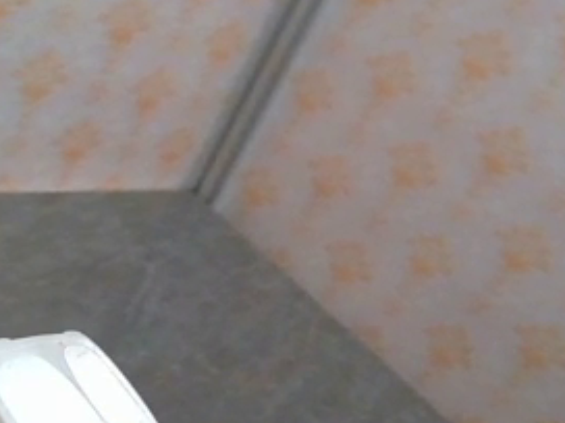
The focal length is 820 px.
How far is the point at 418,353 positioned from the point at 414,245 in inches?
4.39

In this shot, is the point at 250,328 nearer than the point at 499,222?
Yes

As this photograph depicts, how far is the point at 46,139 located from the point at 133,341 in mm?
241

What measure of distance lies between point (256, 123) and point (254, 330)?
29.6cm

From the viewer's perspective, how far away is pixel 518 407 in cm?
78.4

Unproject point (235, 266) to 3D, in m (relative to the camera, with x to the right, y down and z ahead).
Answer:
(-0.047, 0.056, 0.821)

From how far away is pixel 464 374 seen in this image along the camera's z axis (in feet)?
2.675

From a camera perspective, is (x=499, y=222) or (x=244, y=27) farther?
(x=244, y=27)

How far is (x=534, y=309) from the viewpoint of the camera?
2.548ft

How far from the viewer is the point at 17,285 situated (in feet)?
1.989

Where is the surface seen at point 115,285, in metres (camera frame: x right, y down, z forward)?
(-0.140, 0.062, 0.675)

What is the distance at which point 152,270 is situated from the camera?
727 mm

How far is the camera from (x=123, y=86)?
796mm

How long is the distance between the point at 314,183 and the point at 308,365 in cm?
25.1

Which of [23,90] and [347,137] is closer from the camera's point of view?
[23,90]

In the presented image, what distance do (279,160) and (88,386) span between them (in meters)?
0.850

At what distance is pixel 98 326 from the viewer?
611 millimetres

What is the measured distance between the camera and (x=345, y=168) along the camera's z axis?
886 millimetres

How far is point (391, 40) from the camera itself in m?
0.855

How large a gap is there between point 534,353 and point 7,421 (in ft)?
2.534

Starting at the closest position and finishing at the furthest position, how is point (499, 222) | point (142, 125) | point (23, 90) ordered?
1. point (23, 90)
2. point (499, 222)
3. point (142, 125)

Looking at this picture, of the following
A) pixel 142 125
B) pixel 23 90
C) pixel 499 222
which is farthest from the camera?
pixel 142 125

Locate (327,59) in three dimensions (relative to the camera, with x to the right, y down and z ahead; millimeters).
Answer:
(46, -158, 896)
